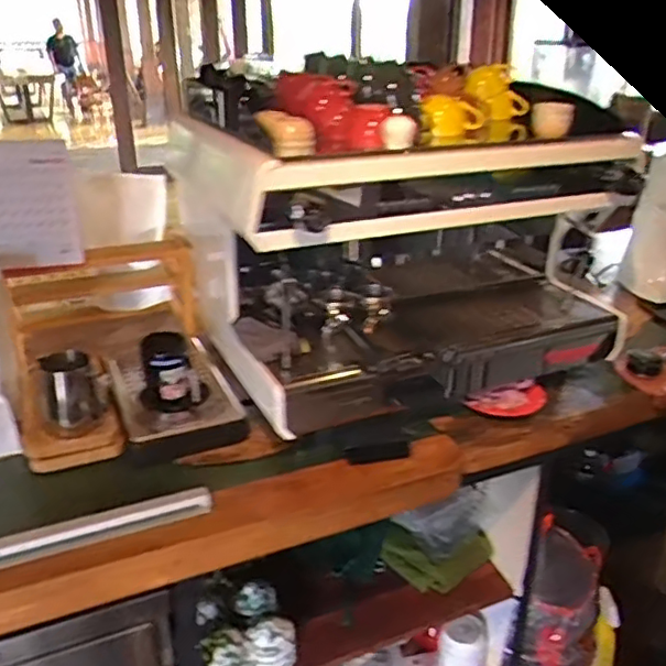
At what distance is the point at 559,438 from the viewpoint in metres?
1.250

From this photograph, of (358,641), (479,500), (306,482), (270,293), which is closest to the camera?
(306,482)

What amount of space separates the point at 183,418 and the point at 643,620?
1.463 m

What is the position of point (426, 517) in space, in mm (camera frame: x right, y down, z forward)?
(198, 392, 1428)

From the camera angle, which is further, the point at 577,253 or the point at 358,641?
the point at 577,253

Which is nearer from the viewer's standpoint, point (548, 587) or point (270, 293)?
point (270, 293)

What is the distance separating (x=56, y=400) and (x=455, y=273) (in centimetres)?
74.7

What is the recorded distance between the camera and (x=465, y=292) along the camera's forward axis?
1350 millimetres

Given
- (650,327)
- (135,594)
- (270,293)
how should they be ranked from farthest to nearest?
(650,327) → (270,293) → (135,594)

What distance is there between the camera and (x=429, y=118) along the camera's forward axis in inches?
46.79

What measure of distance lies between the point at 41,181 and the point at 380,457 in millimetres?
735

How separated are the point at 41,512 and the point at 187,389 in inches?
10.96

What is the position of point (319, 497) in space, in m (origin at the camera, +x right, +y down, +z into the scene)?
(-0.020, 0.249, 1.023)

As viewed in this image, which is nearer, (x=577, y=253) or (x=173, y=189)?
(x=173, y=189)

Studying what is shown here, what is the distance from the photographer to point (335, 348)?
43.46 inches

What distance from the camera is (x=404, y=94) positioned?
1.156m

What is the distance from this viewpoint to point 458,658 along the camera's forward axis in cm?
154.5

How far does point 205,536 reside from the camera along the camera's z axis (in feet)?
3.037

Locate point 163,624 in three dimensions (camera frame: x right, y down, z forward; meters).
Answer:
(-0.265, 0.456, 1.053)

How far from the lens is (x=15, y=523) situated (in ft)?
3.219

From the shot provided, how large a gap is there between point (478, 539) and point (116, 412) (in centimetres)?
81.2

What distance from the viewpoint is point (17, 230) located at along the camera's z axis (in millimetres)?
1163

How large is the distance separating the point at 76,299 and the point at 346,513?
0.738 meters
